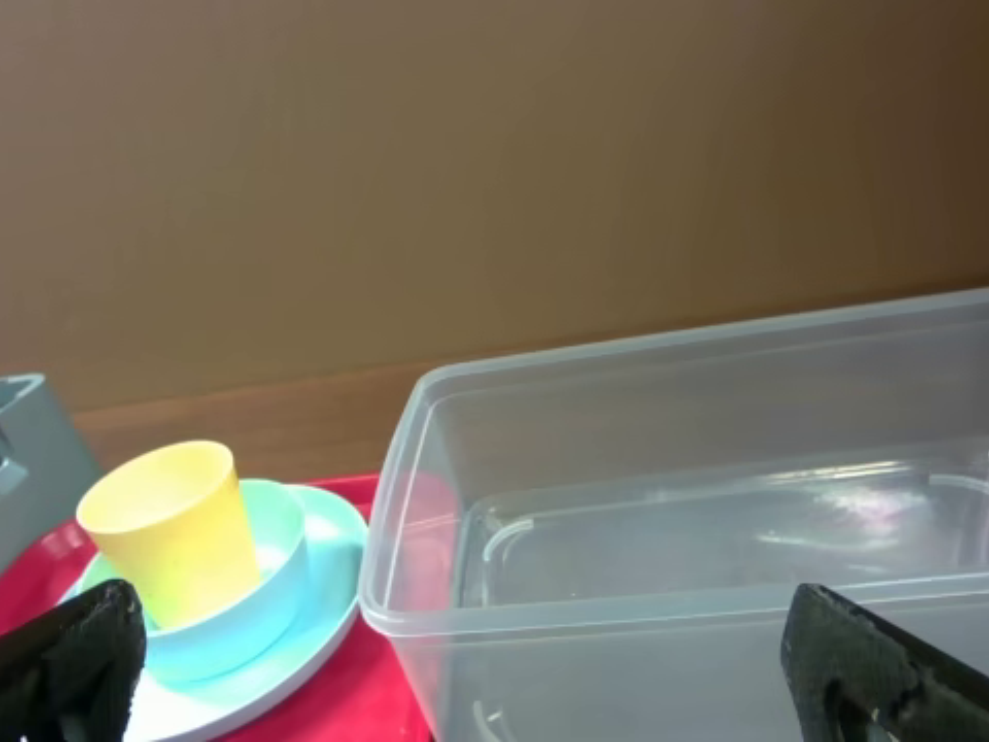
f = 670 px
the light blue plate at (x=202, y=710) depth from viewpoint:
31 cm.
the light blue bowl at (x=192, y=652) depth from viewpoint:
31 cm.
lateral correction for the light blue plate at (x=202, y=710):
Left.
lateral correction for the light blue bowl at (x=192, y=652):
Left.
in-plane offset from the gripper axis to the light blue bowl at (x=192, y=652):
13 cm to the left, 18 cm down.
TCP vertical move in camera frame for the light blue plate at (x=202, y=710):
Down.
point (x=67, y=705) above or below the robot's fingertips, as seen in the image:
Below.
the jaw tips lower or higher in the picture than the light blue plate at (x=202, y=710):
Higher.
